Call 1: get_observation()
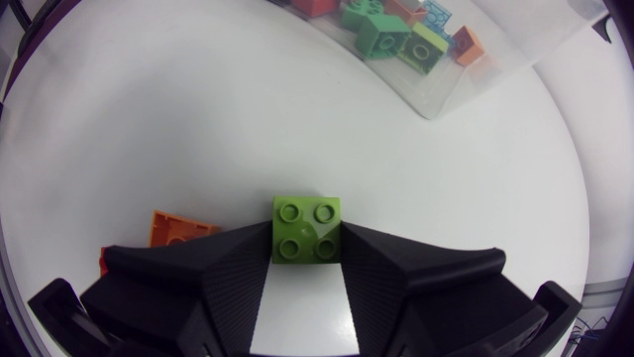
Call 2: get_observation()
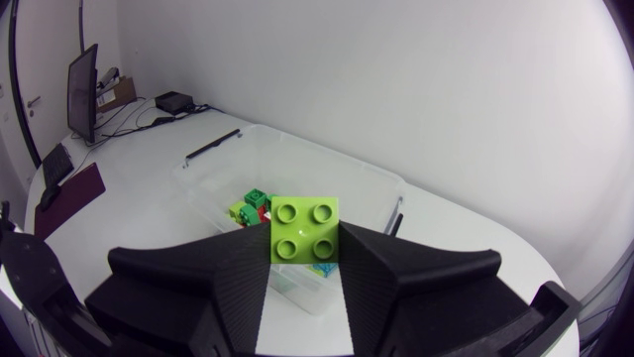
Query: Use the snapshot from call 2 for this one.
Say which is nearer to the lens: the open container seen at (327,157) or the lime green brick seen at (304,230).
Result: the lime green brick
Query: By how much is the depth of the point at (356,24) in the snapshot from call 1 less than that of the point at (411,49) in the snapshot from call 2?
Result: 11.2 inches
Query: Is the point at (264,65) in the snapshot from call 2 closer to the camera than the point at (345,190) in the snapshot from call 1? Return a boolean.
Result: false
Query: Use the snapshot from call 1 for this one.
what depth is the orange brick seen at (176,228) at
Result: roughly 3.9 inches
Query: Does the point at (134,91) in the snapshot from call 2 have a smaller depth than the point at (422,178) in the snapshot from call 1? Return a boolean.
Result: false
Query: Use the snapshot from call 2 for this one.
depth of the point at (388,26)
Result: roughly 16.3 inches
